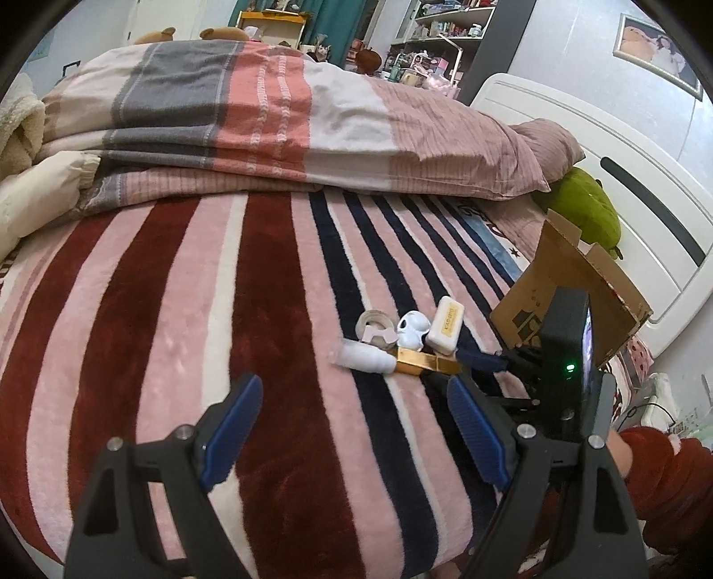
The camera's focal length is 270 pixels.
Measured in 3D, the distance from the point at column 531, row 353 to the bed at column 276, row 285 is 28.0 cm.
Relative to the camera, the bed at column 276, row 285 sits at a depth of 28.5 cm.
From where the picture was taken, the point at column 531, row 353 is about 23.6 cm away.
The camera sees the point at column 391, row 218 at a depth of 49.5 cm.
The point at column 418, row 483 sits 18.1 cm from the camera.
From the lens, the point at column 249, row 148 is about 36.0 cm away.
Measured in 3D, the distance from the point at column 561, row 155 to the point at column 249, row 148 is 79.2 cm.
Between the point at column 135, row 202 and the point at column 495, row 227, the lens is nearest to the point at column 135, row 202.
